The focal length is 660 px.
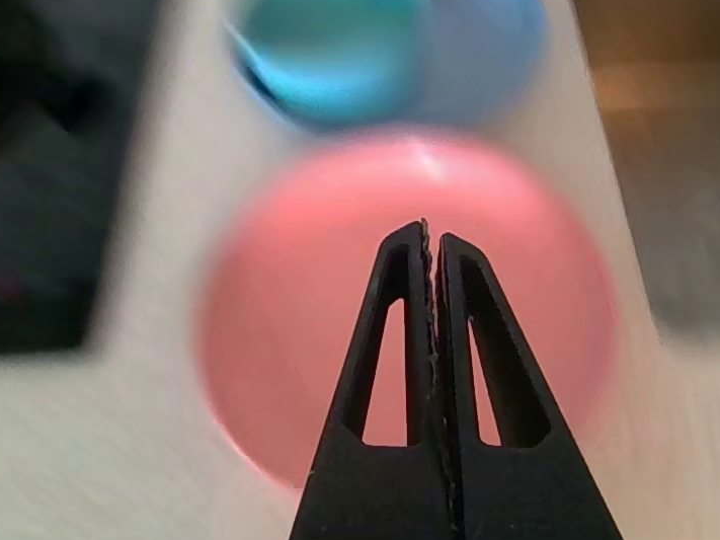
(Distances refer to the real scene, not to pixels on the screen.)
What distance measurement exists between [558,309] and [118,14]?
39.2 centimetres

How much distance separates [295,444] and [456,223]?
5.87 inches

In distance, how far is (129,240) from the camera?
0.391m

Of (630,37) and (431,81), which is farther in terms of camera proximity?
(630,37)

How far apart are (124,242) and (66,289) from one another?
42 mm

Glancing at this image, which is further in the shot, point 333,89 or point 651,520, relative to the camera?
point 333,89

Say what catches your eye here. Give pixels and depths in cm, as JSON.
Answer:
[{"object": "pink plate", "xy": [309, 310], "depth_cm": 35.2}]

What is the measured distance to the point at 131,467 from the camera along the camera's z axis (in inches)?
12.62

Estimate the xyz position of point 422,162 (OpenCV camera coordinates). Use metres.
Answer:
(0.035, -0.061, 0.373)

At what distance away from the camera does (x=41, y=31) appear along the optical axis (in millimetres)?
497

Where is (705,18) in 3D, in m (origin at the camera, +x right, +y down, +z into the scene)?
(0.337, -0.245, 0.642)

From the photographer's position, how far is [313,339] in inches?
13.50

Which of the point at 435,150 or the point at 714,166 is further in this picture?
the point at 714,166

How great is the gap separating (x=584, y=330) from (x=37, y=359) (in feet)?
0.938

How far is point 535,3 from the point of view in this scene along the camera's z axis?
431 millimetres

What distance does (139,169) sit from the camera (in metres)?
0.418

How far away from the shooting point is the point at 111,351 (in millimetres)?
354

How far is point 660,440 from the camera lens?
307mm
